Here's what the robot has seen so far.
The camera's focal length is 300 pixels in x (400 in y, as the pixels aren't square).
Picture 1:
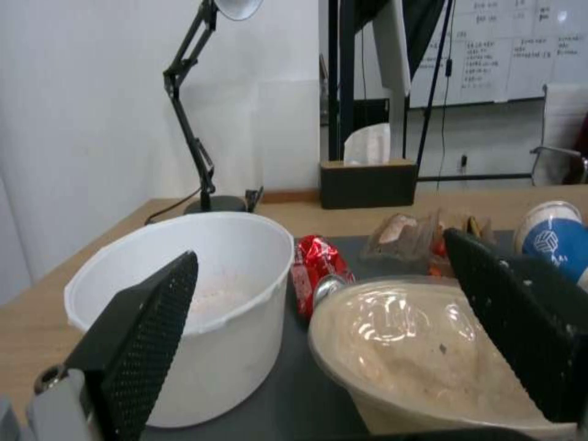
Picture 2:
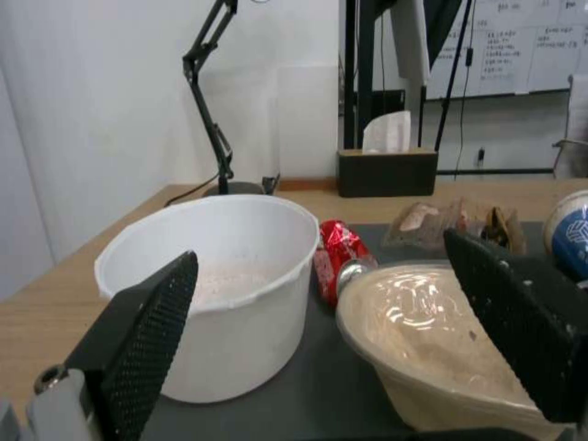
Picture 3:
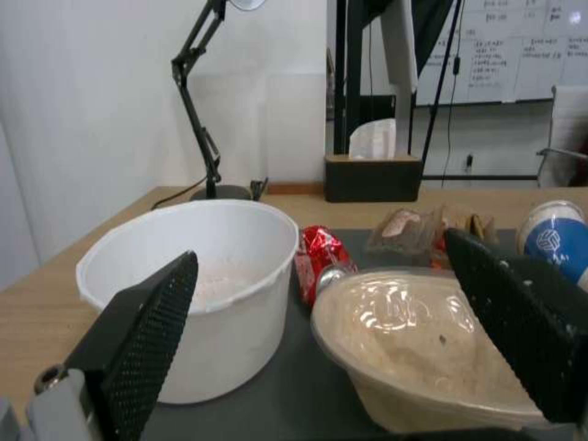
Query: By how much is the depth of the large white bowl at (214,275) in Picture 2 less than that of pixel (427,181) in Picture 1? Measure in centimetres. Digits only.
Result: 240.4
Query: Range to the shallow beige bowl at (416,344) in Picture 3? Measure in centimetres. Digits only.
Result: 30.0
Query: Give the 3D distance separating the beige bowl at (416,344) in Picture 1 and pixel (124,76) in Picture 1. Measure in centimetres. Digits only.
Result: 83.4
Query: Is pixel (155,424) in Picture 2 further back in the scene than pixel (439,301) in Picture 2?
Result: No.
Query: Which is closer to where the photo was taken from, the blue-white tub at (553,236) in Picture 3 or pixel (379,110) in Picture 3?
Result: blue-white tub at (553,236) in Picture 3
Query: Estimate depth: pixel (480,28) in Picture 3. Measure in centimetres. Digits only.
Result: 230.3
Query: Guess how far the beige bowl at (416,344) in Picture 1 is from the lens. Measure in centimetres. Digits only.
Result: 29.5
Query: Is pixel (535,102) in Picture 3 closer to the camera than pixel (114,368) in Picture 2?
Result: No.
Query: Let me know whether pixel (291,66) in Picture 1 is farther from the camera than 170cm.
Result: No.
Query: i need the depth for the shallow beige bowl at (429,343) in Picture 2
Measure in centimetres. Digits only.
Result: 28.7
